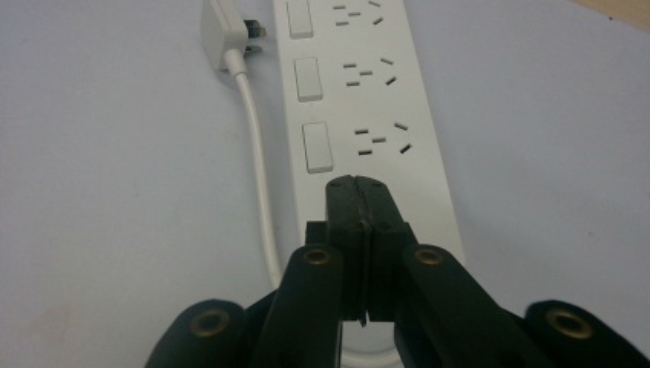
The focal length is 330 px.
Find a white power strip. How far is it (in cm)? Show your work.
Position in the image: (368, 98)
Edge pixels: (287, 140), (433, 124)
Span in pixels = √((433 - 287)² + (140 - 124)²) = 147 px
Real span ≈ 8.5 cm
Depth = focal length · real span / span in pixels = 330 · 8.5 / 147 = 19.1 cm
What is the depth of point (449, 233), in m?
0.175
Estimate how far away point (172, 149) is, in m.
0.211
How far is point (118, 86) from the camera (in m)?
0.223
